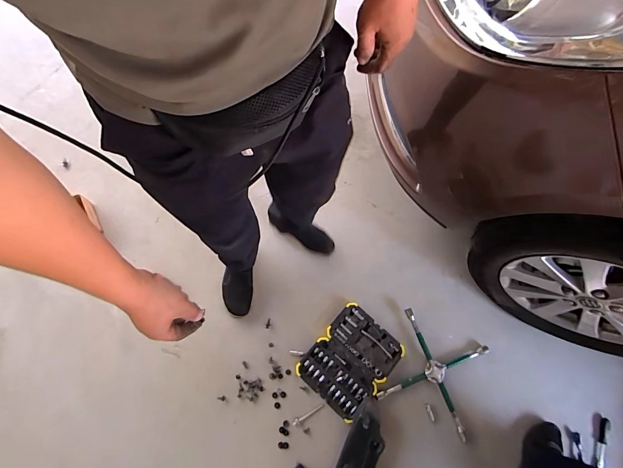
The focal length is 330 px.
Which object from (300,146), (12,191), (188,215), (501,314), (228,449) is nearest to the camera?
(12,191)

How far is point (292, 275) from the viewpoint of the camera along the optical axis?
1226mm

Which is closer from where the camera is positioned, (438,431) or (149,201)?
(438,431)

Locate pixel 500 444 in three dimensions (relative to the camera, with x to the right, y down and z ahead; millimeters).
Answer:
(643, 717, 1112)

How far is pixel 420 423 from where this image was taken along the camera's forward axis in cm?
112.4

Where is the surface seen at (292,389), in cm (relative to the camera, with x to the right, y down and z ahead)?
(-6.5, 53.0, 111.5)

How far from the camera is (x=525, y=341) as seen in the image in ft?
3.917

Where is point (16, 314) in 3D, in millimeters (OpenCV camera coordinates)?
(-996, 271, 1106)

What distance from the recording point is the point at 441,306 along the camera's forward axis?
4.070 ft

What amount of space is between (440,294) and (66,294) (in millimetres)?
1326

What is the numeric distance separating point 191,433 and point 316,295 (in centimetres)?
60.3

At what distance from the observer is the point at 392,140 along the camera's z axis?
3.427 ft

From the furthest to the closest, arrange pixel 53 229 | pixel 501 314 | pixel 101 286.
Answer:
pixel 501 314, pixel 101 286, pixel 53 229

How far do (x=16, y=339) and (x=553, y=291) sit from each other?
1.743 meters

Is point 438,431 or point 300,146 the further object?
point 438,431

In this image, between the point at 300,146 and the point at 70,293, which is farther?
the point at 70,293

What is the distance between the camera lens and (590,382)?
112.6 cm

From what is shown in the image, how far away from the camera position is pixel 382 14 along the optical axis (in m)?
0.430

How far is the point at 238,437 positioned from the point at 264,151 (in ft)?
3.113

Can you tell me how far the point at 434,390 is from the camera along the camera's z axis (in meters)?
1.154

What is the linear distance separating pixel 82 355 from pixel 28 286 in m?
0.289

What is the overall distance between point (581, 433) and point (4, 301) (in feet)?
6.790

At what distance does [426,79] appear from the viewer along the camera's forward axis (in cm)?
83.7
